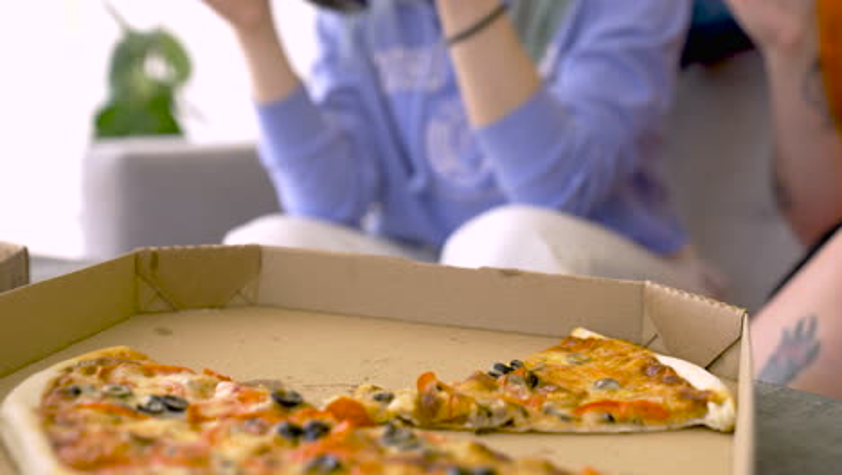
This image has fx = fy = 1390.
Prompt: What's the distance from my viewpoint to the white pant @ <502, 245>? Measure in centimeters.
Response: 176.1

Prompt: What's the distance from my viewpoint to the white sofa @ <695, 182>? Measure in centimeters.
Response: 246.9

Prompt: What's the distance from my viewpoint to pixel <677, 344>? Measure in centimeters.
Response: 131.3

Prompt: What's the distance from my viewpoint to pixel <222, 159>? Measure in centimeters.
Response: 257.8

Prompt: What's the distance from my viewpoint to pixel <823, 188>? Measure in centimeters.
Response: 209.1

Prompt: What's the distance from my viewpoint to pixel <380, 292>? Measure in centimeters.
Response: 141.2

